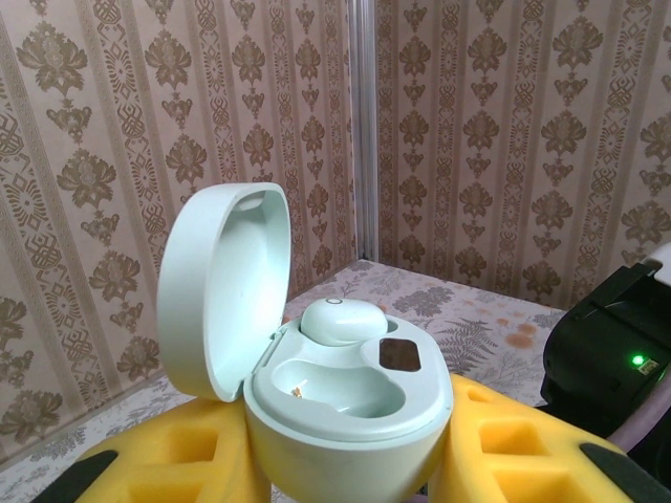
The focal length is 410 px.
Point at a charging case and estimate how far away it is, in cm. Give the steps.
Location: (348, 419)
Opposite edges: (171, 232), (424, 481)
Size in pixels = sqrt((424 - 171)**2 + (481 - 232)**2) = 355 px
True size ~ 5.7 cm
Distance from the camera = focal length * true size / size in pixels = 410 * 5.7 / 355 = 6.6 cm
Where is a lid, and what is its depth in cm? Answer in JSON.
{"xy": [226, 257], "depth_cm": 8.9}
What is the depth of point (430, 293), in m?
0.789
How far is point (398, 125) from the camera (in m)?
0.863
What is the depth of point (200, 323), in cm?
5.8
